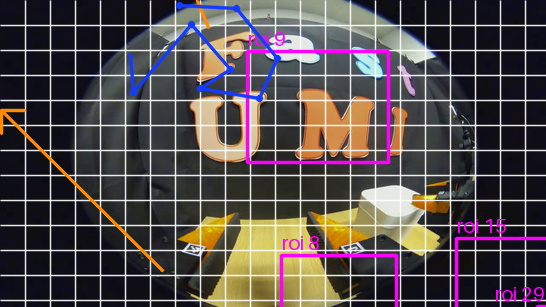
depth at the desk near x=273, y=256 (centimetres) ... 38.7
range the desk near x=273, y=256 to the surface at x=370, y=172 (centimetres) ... 63.1
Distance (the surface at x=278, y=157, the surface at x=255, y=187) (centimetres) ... 17.3
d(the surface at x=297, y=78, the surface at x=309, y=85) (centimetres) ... 5.9
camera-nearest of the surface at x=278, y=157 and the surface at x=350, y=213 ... surface at x=278, y=157
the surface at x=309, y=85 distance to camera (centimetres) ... 46.2
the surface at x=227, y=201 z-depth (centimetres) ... 55.9
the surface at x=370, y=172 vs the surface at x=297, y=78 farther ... surface at x=370, y=172
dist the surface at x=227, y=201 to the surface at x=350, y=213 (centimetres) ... 65.9
